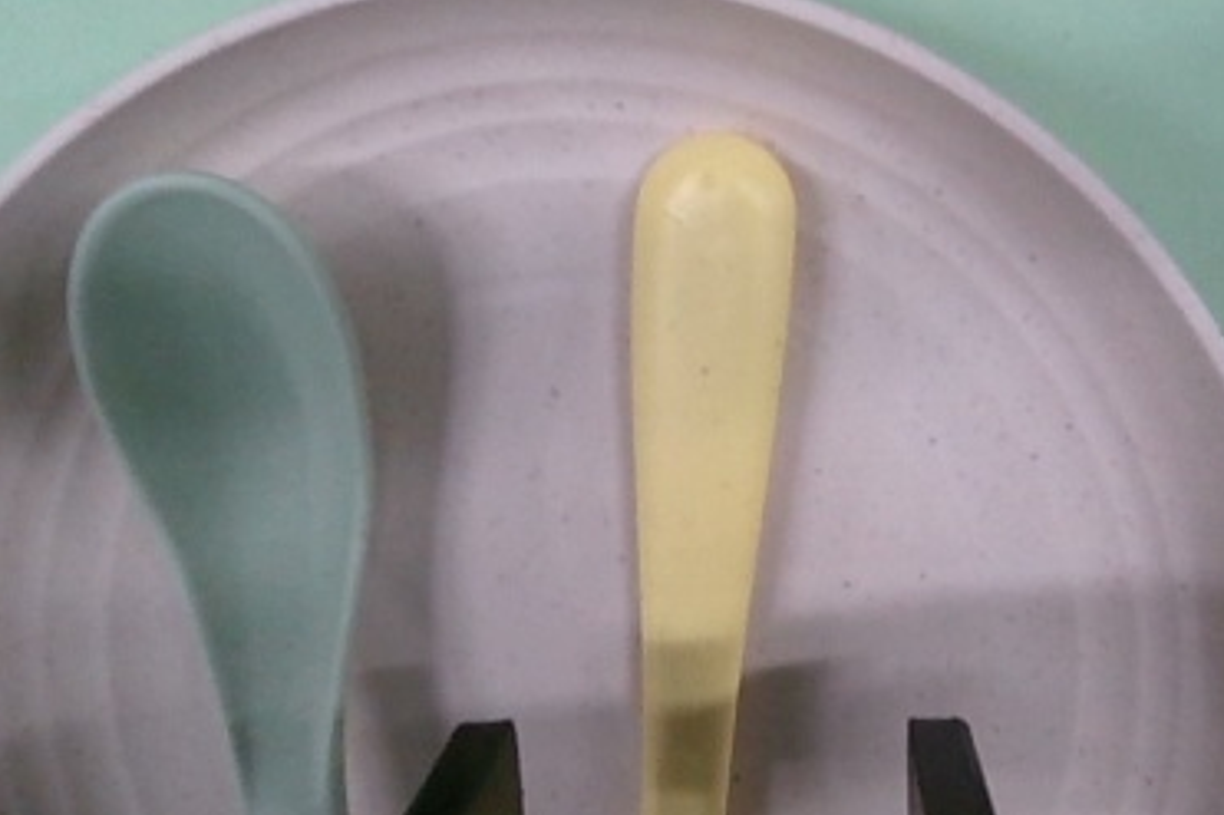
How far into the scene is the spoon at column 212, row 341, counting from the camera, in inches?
6.7 inches
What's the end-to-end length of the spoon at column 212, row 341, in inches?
3.0 inches
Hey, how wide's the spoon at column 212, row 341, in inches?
1.2 inches
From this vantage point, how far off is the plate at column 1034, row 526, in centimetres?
18.5 centimetres
